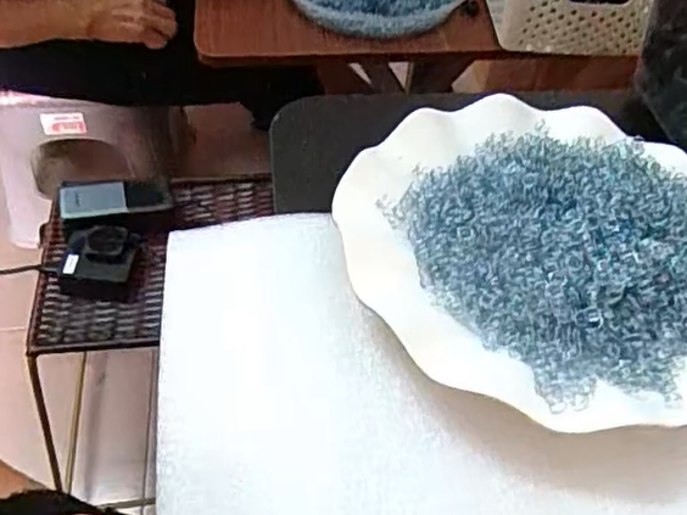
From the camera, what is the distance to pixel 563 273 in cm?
29.2

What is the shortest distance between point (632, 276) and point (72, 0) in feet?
2.679

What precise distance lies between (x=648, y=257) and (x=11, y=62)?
35.57 inches

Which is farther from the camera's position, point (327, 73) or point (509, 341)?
point (327, 73)

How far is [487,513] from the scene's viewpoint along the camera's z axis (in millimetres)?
262

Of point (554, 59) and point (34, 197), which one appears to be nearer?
point (554, 59)

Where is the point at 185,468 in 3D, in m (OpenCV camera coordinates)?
(-0.060, 0.080, 0.281)

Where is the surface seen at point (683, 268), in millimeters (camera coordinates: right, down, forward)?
(143, 4, 294)

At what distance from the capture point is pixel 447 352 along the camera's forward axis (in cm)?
27.9

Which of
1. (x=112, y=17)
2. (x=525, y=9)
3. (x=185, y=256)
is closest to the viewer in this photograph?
(x=185, y=256)

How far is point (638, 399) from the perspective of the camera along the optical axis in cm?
26.6

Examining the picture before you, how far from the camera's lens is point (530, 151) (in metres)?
0.347

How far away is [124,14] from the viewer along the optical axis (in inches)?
33.78

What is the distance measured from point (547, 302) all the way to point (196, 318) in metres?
0.151

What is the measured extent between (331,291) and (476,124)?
12.6 centimetres

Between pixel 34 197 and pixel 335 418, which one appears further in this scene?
pixel 34 197

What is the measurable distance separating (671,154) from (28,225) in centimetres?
107.2

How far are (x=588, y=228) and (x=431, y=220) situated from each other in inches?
2.74

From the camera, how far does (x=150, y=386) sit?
3.614 feet

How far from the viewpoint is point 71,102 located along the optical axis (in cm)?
100.8

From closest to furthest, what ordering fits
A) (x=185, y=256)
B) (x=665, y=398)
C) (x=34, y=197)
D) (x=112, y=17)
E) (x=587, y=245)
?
(x=665, y=398), (x=587, y=245), (x=185, y=256), (x=112, y=17), (x=34, y=197)

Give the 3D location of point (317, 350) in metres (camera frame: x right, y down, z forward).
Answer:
(-0.011, 0.038, 0.298)

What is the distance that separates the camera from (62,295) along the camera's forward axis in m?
0.797
